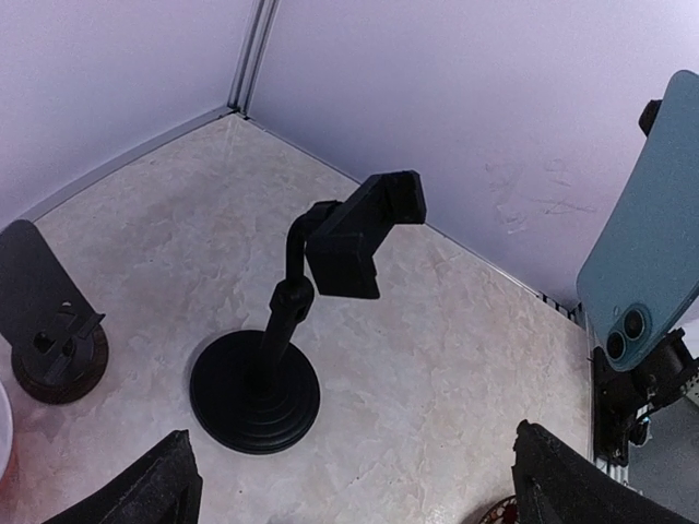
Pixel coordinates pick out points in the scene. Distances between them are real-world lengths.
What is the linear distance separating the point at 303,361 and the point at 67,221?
0.997 feet

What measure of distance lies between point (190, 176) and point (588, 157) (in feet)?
1.84

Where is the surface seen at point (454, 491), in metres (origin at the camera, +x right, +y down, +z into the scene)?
(0.098, 0.214, 0.308)

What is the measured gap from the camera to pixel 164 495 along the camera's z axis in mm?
74

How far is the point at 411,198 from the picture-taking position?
18.5cm

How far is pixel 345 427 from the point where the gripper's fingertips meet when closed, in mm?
247

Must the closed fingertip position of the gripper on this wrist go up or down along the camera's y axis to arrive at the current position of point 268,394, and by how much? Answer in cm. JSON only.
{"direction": "down", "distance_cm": 5.8}

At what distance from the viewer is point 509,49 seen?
0.45m

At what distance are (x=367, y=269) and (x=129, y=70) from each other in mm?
447

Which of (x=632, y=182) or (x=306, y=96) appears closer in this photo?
(x=632, y=182)

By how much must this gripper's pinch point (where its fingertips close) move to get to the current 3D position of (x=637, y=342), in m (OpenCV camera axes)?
(0.140, -0.011, 0.057)

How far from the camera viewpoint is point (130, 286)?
1.090 feet

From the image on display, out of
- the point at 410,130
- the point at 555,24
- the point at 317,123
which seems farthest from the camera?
the point at 317,123

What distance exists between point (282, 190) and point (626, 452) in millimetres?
602

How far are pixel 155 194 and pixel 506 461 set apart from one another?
1.639 feet

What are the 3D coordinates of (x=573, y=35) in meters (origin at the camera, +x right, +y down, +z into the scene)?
(0.302, -0.306, 0.396)

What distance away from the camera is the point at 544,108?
1.556 ft

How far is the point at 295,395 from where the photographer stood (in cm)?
31.3

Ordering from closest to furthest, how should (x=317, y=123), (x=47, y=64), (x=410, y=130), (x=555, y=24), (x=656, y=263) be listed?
(x=656, y=263) < (x=47, y=64) < (x=555, y=24) < (x=410, y=130) < (x=317, y=123)

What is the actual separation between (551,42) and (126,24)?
0.54 metres

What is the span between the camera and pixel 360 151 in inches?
25.16

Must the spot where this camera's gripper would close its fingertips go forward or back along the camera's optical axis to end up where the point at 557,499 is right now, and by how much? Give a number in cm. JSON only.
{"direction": "back", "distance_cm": 2.7}

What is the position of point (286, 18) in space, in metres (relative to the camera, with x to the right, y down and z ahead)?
(-0.105, -0.404, 0.543)

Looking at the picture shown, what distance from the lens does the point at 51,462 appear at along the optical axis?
0.20 meters

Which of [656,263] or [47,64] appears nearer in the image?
[656,263]

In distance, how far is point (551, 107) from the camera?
47.0 centimetres

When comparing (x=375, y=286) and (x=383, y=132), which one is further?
(x=383, y=132)
